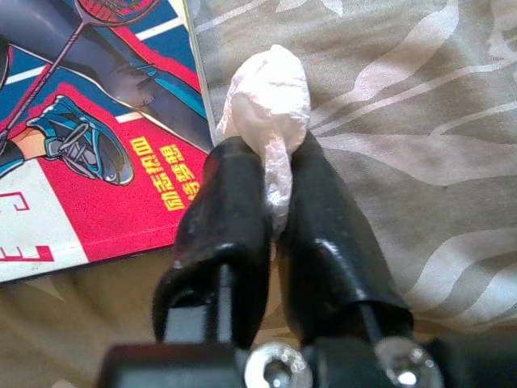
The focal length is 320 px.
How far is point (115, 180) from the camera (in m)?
0.105
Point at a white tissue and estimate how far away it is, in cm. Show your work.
Position in the image: (266, 111)
Endpoints: (216, 126), (299, 145)
Apparent size = √((299 − 216)² + (145 − 126)²) = 85 px
True size ≈ 2.5 cm
Depth = focal length × true size ÷ apparent size = 320 × 2.5 ÷ 85 = 9.4 cm
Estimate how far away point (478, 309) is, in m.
0.112
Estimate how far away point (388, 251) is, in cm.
10.6
